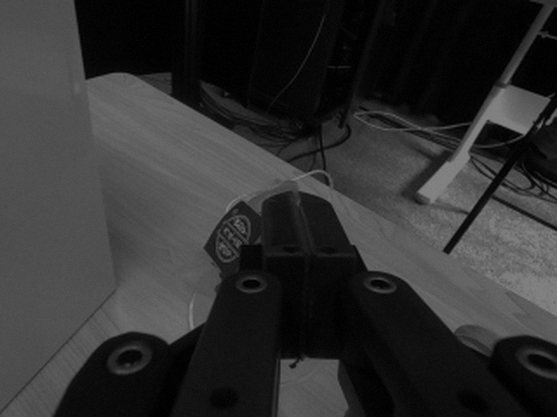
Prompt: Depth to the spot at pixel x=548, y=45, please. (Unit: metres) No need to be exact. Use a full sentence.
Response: In camera coordinates, the spot at pixel x=548, y=45 has a depth of 1.49 metres.

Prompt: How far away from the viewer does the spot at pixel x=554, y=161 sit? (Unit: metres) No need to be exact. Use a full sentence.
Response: The spot at pixel x=554, y=161 is at a depth of 0.95 metres.

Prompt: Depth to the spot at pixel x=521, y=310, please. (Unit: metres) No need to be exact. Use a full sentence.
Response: From where the picture was taken, the spot at pixel x=521, y=310 is about 0.34 metres away.

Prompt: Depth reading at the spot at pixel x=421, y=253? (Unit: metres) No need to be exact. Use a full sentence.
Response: Relative to the camera, the spot at pixel x=421, y=253 sits at a depth of 0.37 metres.

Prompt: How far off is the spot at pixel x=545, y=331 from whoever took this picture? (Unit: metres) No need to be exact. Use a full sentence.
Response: The spot at pixel x=545, y=331 is at a depth of 0.33 metres.

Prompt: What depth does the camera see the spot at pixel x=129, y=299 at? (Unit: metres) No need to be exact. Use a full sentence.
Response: The estimated depth of the spot at pixel x=129, y=299 from the camera is 0.27 metres.

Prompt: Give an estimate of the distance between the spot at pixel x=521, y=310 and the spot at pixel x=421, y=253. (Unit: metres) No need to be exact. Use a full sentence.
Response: The actual distance between the spot at pixel x=521, y=310 and the spot at pixel x=421, y=253 is close to 0.09 metres.

